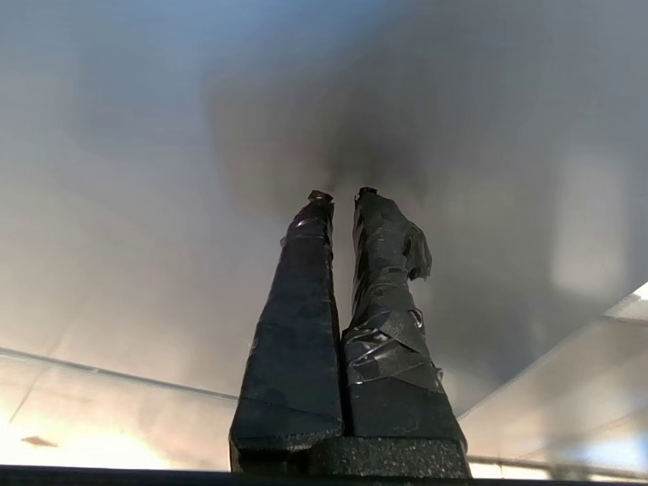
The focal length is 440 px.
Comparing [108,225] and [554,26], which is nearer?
[554,26]

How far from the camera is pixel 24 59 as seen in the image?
203 millimetres

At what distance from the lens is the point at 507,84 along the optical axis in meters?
0.20

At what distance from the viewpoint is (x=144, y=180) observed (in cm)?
25.6

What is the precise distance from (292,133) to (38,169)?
0.505 feet

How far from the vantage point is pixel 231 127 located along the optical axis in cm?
23.2

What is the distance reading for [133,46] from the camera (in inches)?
7.91

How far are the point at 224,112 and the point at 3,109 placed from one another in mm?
120

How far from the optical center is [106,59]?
205 mm

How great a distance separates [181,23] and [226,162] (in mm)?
75

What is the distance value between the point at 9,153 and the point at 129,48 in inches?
4.16

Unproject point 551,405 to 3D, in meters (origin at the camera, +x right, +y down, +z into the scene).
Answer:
(0.294, 0.211, 0.594)

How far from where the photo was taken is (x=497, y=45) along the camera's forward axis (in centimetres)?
20.3

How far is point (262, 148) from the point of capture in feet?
0.79

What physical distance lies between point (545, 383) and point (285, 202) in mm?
433

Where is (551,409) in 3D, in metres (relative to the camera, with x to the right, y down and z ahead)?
(0.300, 0.221, 0.608)

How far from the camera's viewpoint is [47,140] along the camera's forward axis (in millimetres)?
235

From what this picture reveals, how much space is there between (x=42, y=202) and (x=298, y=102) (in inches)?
6.91

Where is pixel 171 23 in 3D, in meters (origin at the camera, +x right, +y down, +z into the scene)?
(-0.069, -0.099, 0.194)

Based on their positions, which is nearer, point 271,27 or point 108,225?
point 271,27
